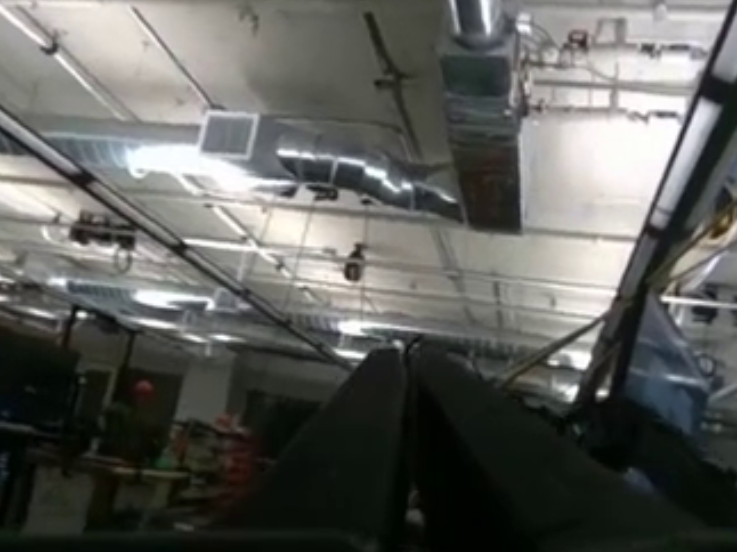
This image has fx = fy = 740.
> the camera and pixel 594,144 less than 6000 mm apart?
Yes.
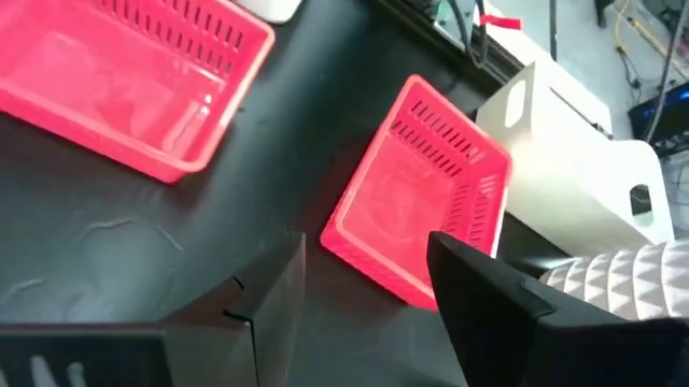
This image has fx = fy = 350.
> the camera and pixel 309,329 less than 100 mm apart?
No.
